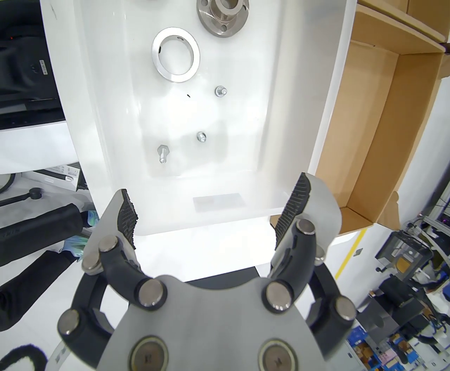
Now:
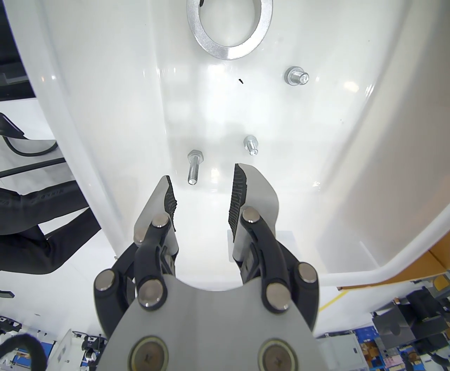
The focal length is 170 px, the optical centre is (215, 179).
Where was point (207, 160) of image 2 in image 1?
[172, 152]
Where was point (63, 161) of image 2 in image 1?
[16, 201]
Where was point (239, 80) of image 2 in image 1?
[187, 95]
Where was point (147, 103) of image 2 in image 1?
[126, 112]
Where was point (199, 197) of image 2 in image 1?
[169, 185]
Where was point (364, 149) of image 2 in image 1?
[277, 135]
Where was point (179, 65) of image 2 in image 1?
[148, 87]
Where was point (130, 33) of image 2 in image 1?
[114, 68]
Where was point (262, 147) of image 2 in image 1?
[210, 139]
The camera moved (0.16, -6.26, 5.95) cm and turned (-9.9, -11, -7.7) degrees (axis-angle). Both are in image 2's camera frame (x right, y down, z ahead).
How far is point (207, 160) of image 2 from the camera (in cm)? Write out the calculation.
In image 1: (172, 152)
Lens distortion: small
Corrected for the turn = (172, 152) rotated by (9.9, 11, 7.7) degrees = (210, 118)
Parallax in y = 118 - 160 = -42 px
Pixels from centre = 118 - 179 = -61 px
Depth = (focal length * move down - pixels from centre * move ahead) / parallax = (170 * (-6.26) - (-61) * 5.95) / (-42) = (-1064.2 - (-362.95)) / (-42) = -701.25 / (-42) = 16.7 cm
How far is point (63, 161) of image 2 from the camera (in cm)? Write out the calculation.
In image 1: (16, 201)
Lens distortion: too large to triangulate
Depth by eye ≈ 86.0 cm
